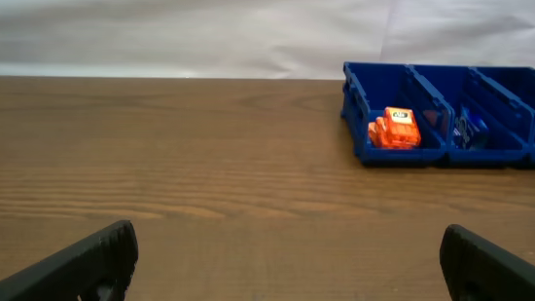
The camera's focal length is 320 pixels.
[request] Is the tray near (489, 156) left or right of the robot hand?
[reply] right
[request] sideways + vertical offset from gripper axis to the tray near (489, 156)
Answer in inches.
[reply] right by 9.2, down by 5.0
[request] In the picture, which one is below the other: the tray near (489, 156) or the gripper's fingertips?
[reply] the gripper's fingertips
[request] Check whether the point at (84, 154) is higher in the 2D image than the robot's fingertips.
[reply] yes
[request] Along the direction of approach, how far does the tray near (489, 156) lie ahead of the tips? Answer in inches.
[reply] 10.5
